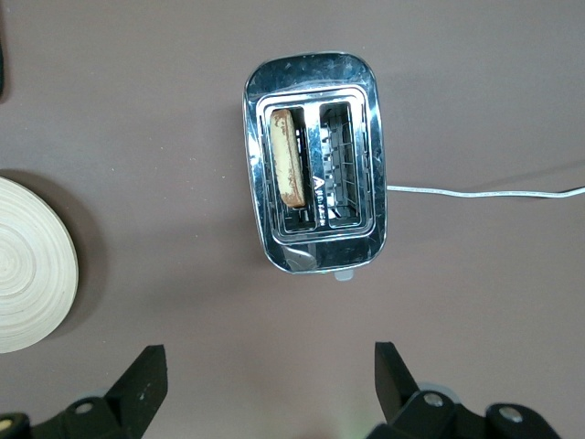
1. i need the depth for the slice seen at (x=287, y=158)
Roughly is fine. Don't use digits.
Forty centimetres
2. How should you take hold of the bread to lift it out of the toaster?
Gently pinch its exposed top edge.
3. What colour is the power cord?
White.
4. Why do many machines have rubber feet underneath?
Rubber feet grip the surface and dampen vibration, so the machine doesn't slide around.
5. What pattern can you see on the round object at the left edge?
It has fine concentric rings, like a coil.
